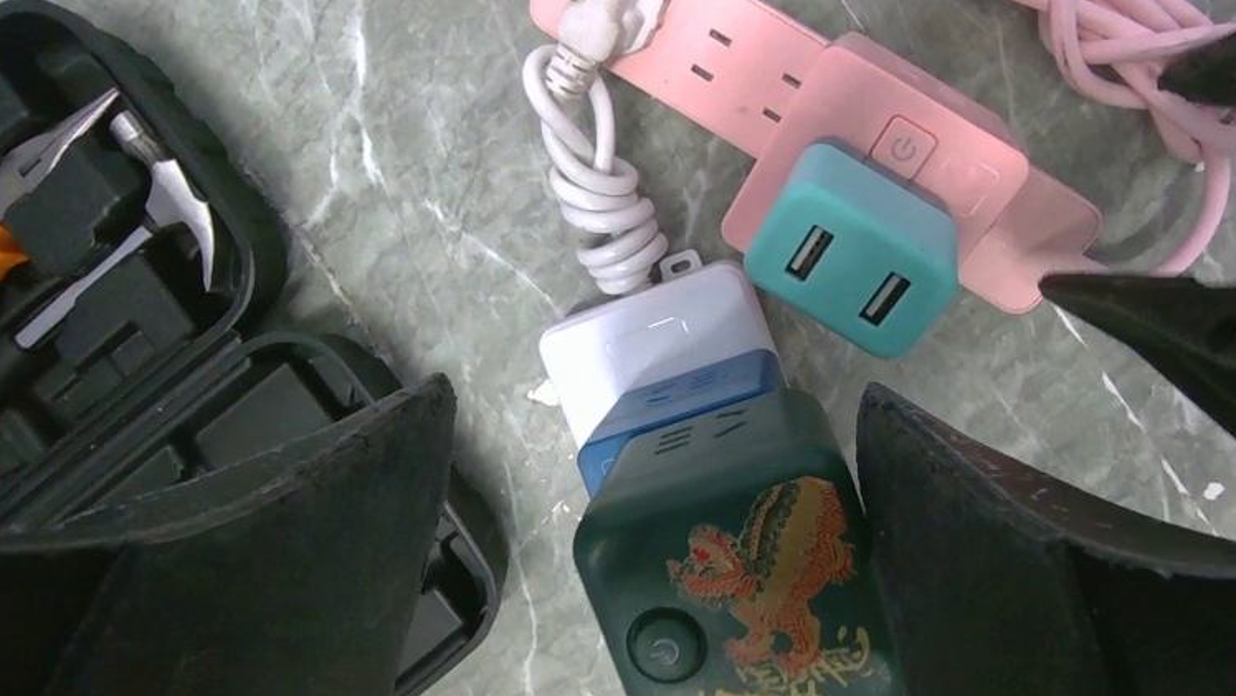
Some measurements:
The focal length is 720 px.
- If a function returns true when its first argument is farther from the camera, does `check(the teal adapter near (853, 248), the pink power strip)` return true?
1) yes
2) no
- 2)
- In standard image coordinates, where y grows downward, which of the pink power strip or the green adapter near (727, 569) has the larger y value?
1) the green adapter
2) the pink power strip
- 1)
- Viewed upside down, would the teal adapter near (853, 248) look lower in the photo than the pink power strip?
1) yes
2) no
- 2)
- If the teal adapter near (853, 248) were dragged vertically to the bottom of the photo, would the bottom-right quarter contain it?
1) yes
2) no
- 1)
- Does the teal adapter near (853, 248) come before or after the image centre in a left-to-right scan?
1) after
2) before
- 1)
